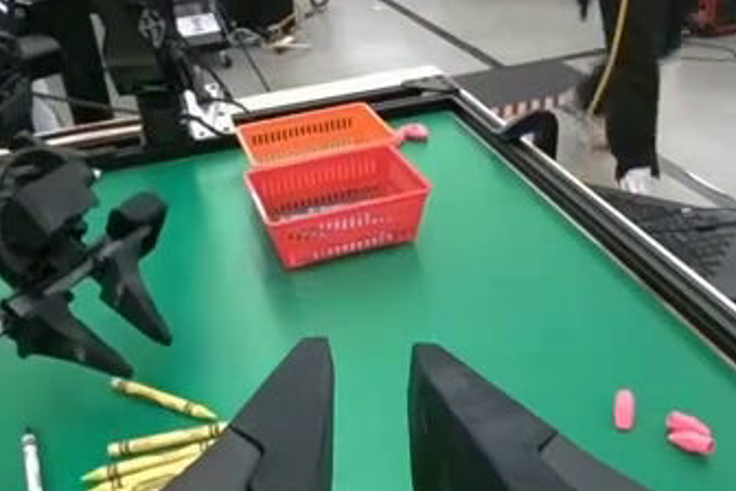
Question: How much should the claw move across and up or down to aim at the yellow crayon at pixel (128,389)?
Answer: 14.0 centimeters to the left, 22.2 centimeters down

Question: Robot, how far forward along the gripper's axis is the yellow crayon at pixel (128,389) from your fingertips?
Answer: 35.8 centimeters

